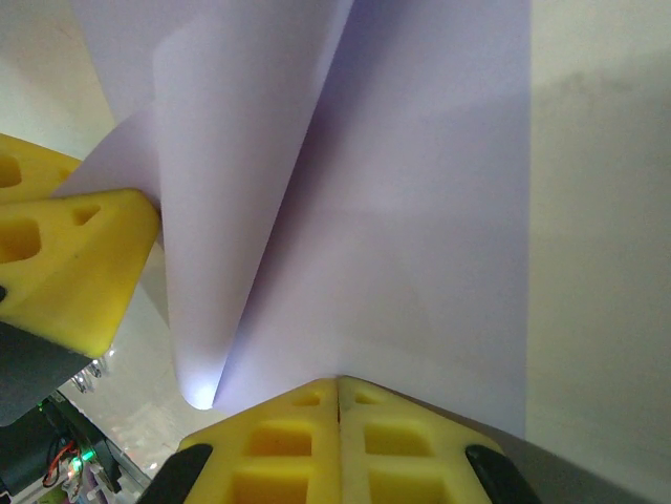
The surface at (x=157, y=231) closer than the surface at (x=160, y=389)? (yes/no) Yes
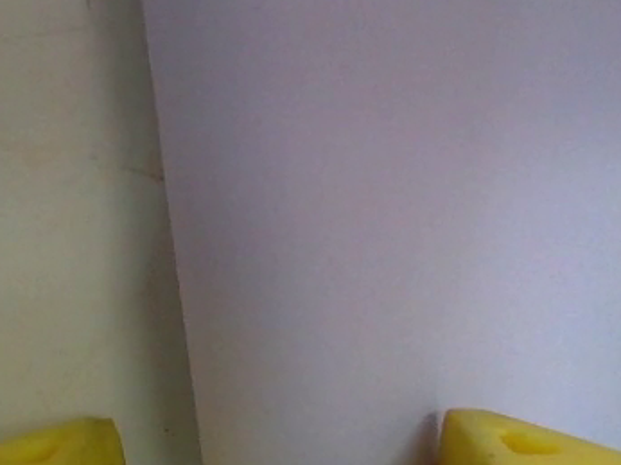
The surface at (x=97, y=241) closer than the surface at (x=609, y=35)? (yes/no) Yes
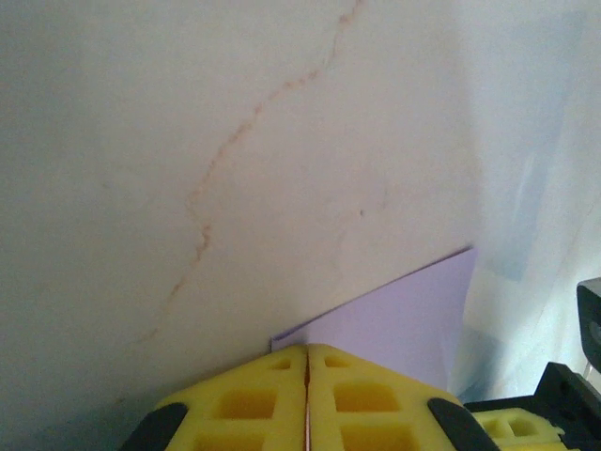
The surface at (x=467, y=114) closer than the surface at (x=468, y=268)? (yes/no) Yes
